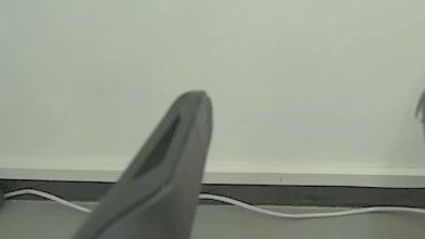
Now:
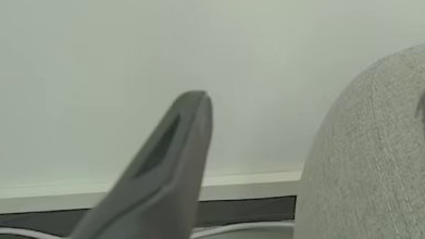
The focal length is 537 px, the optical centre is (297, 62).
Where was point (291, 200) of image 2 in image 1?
out of view
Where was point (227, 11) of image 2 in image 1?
[382, 45]
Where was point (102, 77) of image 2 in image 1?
[289, 89]
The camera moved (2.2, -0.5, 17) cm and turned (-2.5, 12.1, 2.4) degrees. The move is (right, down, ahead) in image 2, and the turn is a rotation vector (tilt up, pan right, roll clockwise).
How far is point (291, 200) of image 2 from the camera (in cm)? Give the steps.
Same point in image 1: out of view, so can't triangulate
Depth by eye ≈ 54.2 cm
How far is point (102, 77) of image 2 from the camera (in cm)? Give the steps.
Same point in image 1: (289, 89)
Lens distortion: small
Without the rotation = (289, 89) rotated by (2.5, -12.1, -2.4) degrees = (174, 69)
Shift in x = 174 − 102 = 72 px
Pixels from centre = 174 − 297 = -123 px
Depth = (focal length × move right − pixels from centre × move ahead) / shift = (537 × 2.2 − (-123) × 17) / 72 = (1181.4 − (-2091)) / 72 = 3272.4 / 72 = 45.5 cm
